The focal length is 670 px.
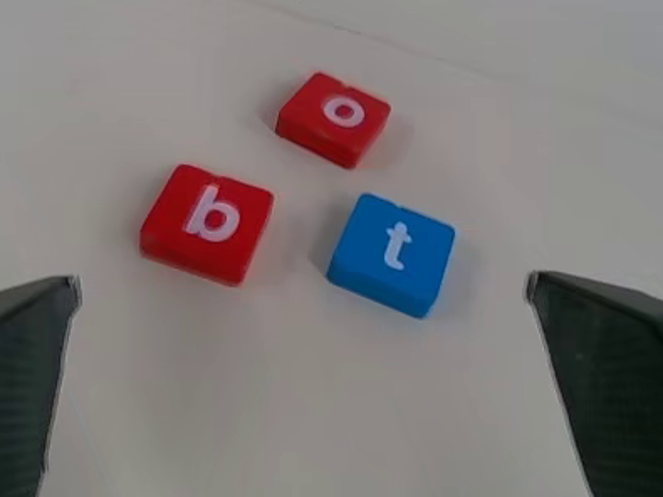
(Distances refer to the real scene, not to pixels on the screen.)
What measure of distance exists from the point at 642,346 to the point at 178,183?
139 millimetres

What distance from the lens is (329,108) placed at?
0.710 ft

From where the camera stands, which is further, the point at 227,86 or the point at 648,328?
the point at 227,86

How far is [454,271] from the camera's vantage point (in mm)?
195

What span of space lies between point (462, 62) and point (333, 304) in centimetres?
12.0

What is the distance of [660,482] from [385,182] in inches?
5.74

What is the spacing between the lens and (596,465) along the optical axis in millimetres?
88

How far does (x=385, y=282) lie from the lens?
0.182 meters

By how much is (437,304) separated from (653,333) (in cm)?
11.2

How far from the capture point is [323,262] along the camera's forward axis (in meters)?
0.191

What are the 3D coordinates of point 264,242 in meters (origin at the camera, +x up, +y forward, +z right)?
(0.002, 0.191, -0.020)

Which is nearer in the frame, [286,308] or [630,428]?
[630,428]

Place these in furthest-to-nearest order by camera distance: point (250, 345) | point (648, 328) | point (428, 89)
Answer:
1. point (428, 89)
2. point (250, 345)
3. point (648, 328)

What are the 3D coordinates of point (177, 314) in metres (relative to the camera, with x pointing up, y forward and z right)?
(-0.017, 0.170, -0.040)

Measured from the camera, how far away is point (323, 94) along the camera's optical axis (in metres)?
0.219

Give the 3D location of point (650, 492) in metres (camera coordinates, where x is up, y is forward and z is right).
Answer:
(-0.027, 0.076, 0.035)

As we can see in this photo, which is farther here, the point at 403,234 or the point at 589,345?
the point at 403,234

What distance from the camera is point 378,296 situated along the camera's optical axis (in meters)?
0.184

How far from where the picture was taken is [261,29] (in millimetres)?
247

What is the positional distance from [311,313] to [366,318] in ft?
0.049

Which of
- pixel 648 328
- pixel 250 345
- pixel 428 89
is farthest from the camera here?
pixel 428 89

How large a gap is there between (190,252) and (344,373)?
5.2cm

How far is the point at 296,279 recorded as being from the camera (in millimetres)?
185
